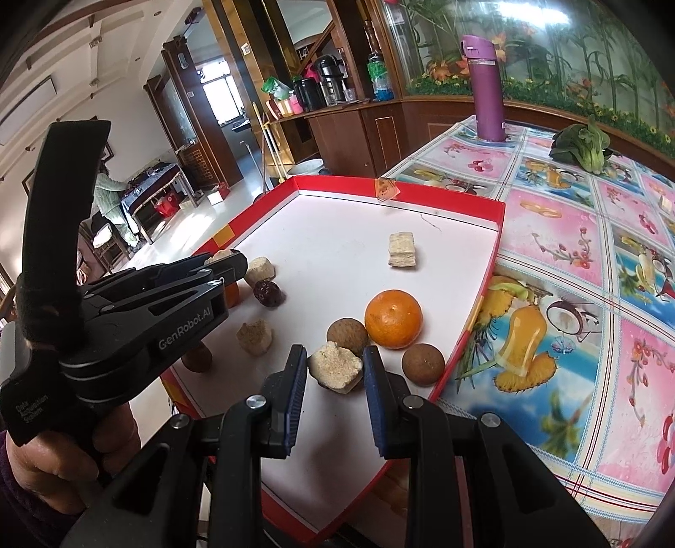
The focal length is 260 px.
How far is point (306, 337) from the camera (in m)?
0.17
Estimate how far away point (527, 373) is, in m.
0.12
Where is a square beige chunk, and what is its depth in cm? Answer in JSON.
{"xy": [402, 249], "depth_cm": 17.5}
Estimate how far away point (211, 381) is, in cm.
16.1
